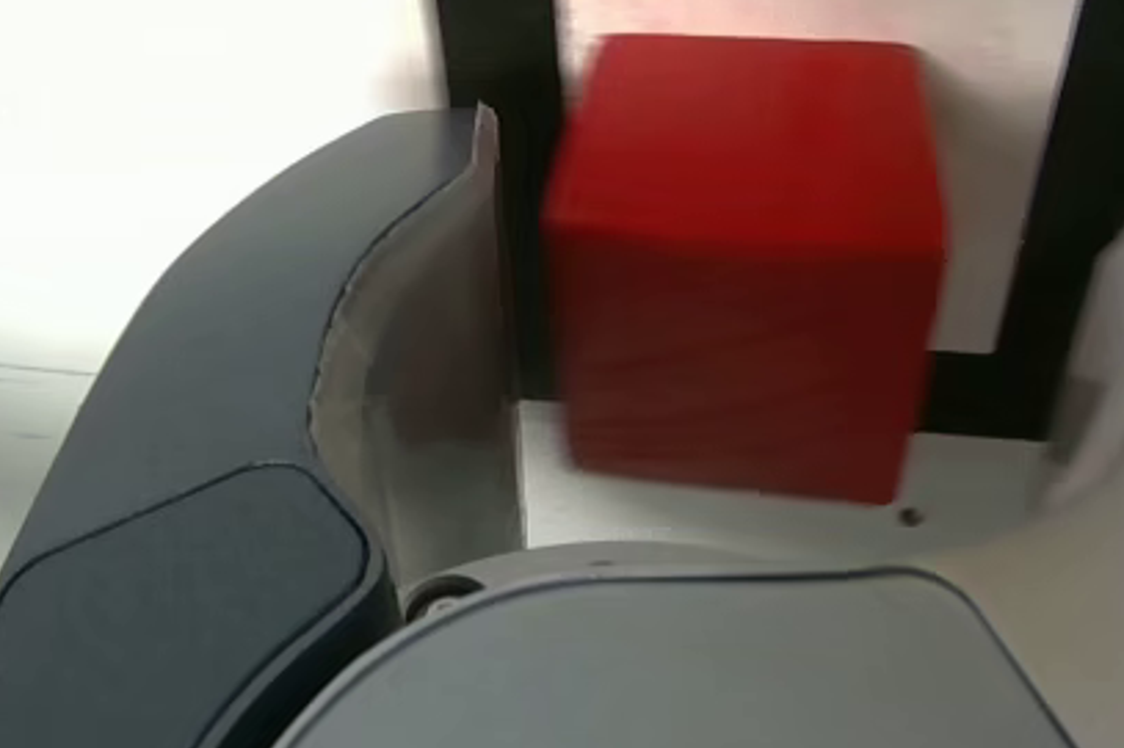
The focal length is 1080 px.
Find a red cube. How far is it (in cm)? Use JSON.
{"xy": [744, 258], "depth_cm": 10.9}
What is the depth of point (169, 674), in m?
0.06
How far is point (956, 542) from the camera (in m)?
0.19
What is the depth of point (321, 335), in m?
0.09
